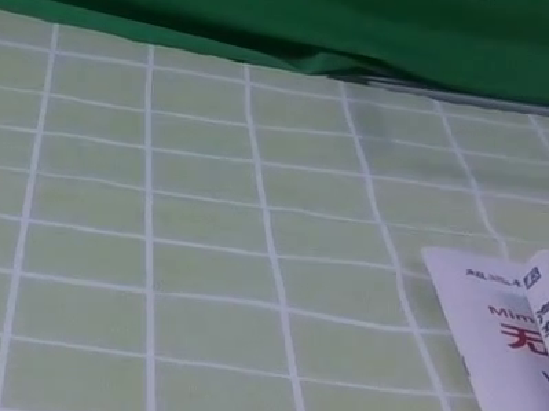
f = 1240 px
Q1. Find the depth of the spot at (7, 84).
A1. 23.1 inches

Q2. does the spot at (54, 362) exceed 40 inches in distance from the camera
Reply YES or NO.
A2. NO

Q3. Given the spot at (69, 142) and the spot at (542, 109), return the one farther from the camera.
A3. the spot at (542, 109)

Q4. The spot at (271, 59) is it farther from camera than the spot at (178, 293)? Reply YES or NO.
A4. YES

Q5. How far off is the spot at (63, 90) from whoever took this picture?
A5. 23.5 inches

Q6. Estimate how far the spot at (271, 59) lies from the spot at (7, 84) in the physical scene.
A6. 6.0 inches

